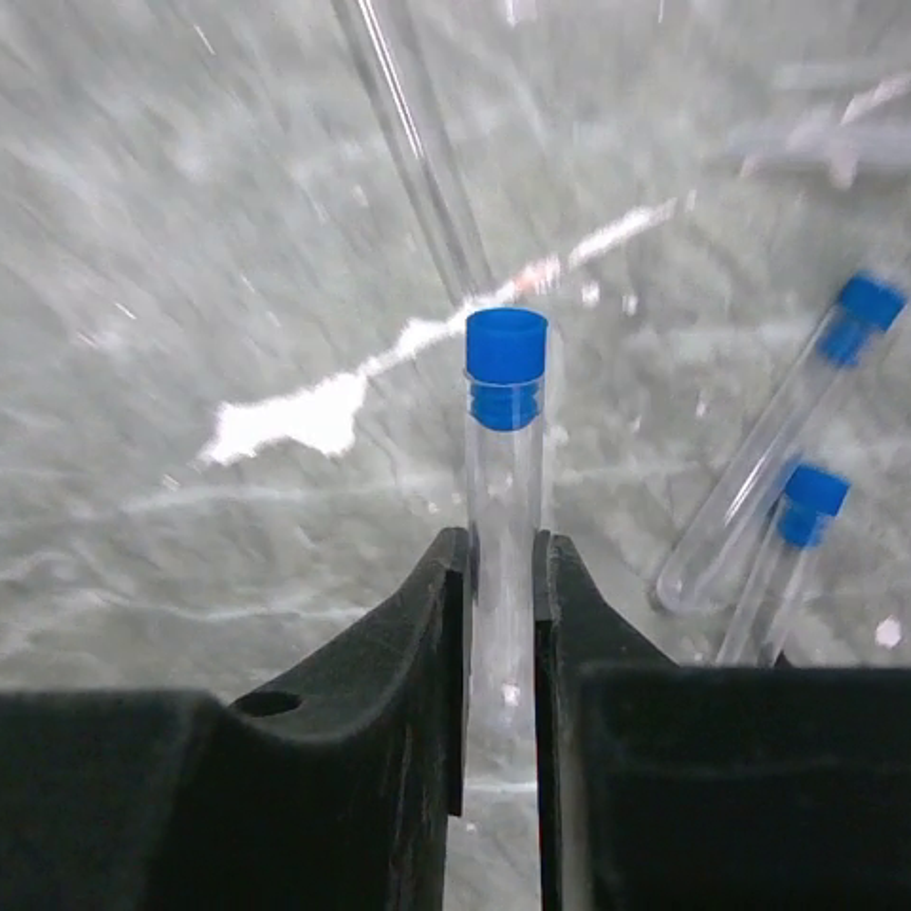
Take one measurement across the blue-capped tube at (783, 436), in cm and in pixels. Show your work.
Real size ≈ 8.7 cm
Opposite edges: (682, 611), (874, 279)
Apparent size = √((874 − 682)² + (611 − 279)²) = 384 px
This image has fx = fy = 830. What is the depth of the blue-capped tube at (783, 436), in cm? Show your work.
Distance = focal length × real size ÷ apparent size = 830 × 8.7 ÷ 384 = 18.8 cm
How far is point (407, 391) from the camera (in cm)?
18.0
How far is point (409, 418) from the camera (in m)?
0.182
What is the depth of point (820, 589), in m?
0.199
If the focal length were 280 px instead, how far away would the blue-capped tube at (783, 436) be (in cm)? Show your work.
Distance = focal length × real size ÷ apparent size = 280 × 8.7 ÷ 384 = 6.3 cm
